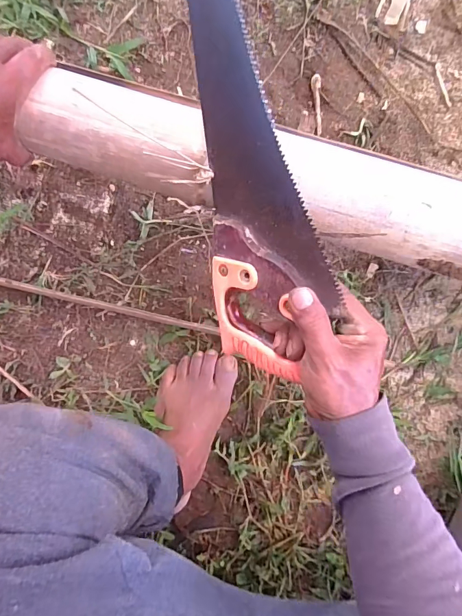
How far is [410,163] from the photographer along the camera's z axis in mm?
582

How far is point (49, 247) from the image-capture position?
558 millimetres

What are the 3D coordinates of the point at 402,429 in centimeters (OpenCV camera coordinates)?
(24.2, 17.0, 58.3)

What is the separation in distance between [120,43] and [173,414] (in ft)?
1.745

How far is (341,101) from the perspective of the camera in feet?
1.871

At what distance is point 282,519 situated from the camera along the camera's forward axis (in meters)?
0.583

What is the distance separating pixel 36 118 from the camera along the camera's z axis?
0.375 m

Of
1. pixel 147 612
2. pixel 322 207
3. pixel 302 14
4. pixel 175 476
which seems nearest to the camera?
pixel 147 612

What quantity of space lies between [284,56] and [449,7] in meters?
0.272

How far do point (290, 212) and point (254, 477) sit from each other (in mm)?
403

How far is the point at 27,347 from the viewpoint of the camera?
1.844 ft

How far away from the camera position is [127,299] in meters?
0.565

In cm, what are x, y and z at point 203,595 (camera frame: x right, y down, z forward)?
(-2.4, 23.9, 35.3)

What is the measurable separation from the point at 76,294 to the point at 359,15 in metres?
0.581

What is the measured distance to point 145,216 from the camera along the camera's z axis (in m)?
0.561

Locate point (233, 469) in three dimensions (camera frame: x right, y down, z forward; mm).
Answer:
(3, 222, 572)

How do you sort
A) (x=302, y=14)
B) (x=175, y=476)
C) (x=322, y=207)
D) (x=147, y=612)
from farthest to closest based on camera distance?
(x=302, y=14) → (x=175, y=476) → (x=322, y=207) → (x=147, y=612)

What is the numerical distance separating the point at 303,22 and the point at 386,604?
67.2 centimetres

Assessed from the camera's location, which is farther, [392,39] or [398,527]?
[392,39]

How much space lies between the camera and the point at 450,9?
22.72 inches

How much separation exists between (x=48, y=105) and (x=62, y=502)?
1.129 feet

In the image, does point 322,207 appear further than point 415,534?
Yes

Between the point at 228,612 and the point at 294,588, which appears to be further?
the point at 294,588
